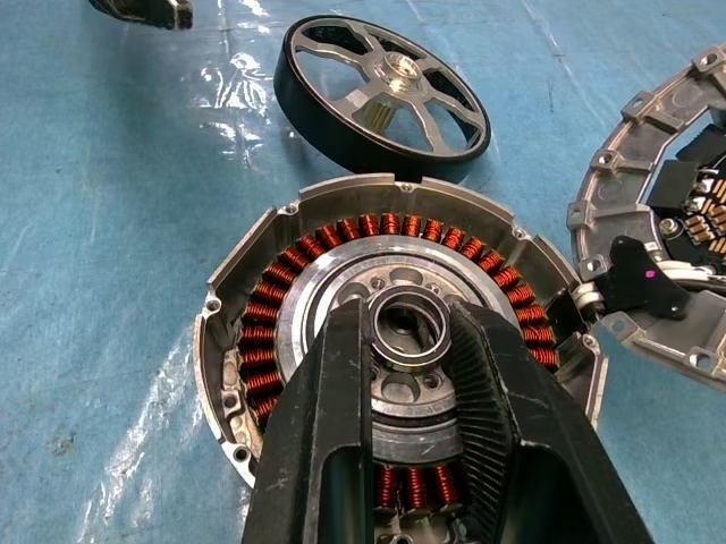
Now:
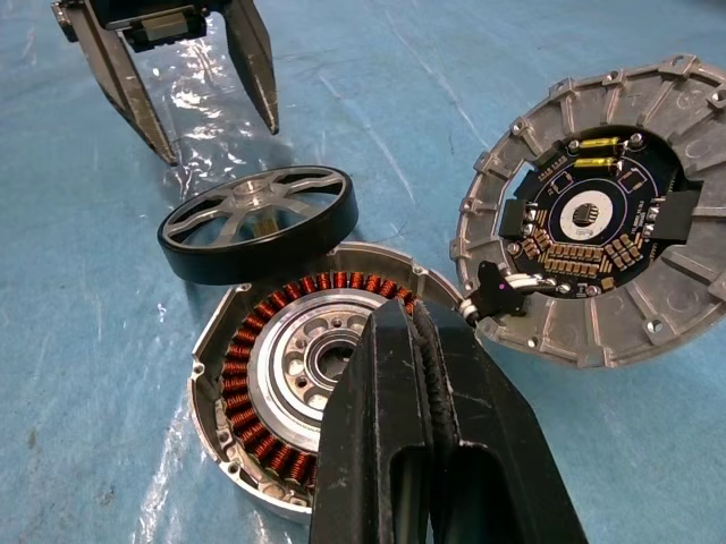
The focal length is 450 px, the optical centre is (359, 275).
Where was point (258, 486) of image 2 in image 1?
hidden
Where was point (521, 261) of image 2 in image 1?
[678, 245]
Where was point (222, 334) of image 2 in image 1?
[249, 267]
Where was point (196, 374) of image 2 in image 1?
[209, 311]
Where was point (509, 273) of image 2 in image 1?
[660, 259]
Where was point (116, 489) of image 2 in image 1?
[77, 436]
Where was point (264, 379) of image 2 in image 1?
[299, 334]
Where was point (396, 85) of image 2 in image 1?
[492, 23]
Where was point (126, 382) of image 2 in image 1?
[114, 302]
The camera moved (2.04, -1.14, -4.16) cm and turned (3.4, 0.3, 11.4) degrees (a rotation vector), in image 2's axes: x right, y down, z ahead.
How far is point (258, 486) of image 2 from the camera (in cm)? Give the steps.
In image 1: hidden, so can't triangulate
Depth ≈ 13.6 cm
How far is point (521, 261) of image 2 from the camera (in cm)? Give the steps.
In image 1: (678, 245)
Lens distortion: small
Corrected for the turn = (678, 245) rotated by (-3.4, -0.3, -11.4) degrees = (663, 210)
Parallax in x = 663 - 521 = 142 px
Pixels from centre = 663 - 359 = 304 px
Depth = (focal length · move right - pixels from centre · move ahead) / parallax = (450 · 2.04 - 304 · (-4.16)) / 142 = (918 - (-1264.64)) / 142 = 2182.64 / 142 = 15.4 cm
